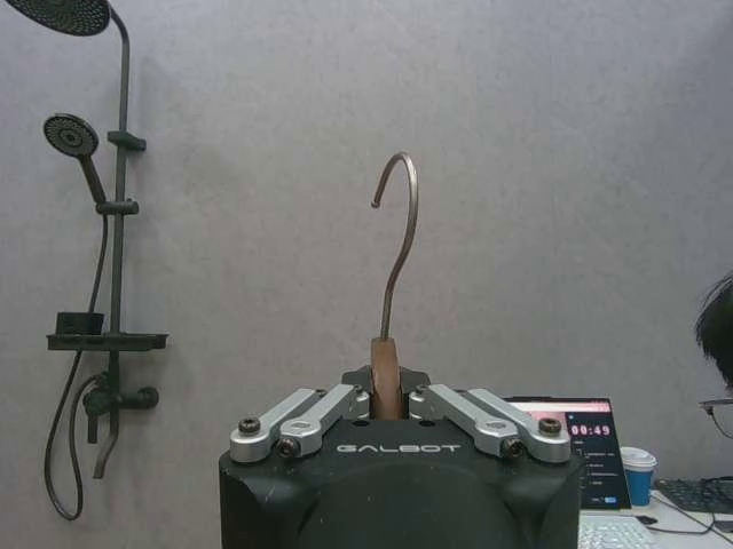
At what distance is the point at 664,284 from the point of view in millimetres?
1180

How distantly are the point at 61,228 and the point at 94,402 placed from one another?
520mm

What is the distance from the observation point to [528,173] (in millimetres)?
1217

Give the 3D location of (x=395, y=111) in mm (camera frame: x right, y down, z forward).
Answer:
(94, -465, 1249)

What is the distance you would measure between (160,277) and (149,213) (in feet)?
0.619

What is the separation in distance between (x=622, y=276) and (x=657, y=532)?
60.0 cm

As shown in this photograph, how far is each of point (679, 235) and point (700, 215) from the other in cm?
7.5

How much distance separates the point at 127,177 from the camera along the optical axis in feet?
4.252

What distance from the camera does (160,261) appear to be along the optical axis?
4.180 ft

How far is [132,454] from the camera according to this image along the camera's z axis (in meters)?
1.250

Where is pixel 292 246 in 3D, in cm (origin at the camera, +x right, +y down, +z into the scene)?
(-19.3, -8.8, 125.0)

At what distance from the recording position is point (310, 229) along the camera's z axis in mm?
1249

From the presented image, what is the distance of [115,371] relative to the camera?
1204mm

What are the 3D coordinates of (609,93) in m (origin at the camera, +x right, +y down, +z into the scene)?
(0.674, -0.504, 1.213)

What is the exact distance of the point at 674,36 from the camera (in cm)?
121.0

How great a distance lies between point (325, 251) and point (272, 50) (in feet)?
1.975

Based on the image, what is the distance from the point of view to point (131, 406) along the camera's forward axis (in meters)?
1.214

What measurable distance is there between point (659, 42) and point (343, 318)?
44.88 inches
